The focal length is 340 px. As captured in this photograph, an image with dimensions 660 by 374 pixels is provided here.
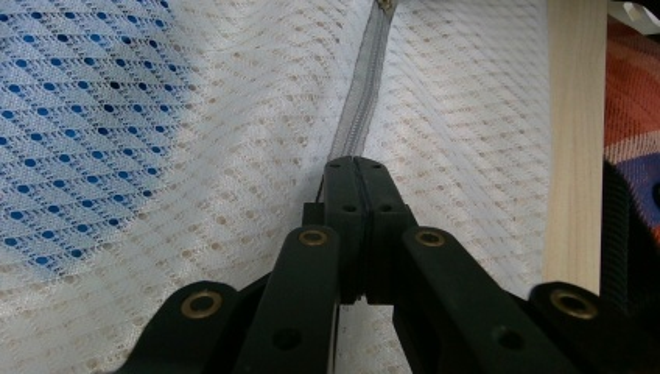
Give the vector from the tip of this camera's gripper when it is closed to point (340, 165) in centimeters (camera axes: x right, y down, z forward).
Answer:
(-0.7, -0.8, -1.3)

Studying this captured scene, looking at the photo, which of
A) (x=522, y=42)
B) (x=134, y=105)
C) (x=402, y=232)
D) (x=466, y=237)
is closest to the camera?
(x=402, y=232)

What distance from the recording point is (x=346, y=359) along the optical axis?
9.1 cm

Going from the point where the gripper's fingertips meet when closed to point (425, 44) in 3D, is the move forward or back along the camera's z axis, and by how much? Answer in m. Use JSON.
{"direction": "forward", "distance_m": 0.027}

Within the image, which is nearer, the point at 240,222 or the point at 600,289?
the point at 240,222

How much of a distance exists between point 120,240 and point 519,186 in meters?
0.14

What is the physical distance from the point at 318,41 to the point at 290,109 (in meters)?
0.03

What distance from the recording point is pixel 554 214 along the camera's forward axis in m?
0.13

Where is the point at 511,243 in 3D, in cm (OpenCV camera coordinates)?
(6.5, 2.0, 12.1)

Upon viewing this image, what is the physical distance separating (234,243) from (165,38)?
0.07 m

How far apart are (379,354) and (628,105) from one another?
0.554 feet

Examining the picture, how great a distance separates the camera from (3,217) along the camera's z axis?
3.27 inches

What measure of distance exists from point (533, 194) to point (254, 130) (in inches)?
4.17

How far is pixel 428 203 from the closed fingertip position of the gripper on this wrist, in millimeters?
26

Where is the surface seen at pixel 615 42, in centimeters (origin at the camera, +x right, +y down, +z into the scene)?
(15.8, -8.0, 18.6)

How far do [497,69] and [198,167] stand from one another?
12.3 cm

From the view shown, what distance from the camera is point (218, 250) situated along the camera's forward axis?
9.9 centimetres

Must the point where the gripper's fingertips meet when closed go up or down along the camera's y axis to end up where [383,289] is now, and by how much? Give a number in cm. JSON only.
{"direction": "down", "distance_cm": 2.1}

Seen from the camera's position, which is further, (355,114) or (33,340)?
(355,114)

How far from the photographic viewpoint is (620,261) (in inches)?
5.23

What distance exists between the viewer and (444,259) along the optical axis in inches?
2.50

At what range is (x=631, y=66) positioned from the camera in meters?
0.18

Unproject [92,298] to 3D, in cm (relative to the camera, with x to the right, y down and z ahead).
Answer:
(-6.3, 3.0, 8.9)

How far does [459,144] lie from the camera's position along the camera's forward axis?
0.13 metres

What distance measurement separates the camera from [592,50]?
0.16m

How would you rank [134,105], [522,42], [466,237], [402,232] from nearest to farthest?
[402,232] < [134,105] < [466,237] < [522,42]
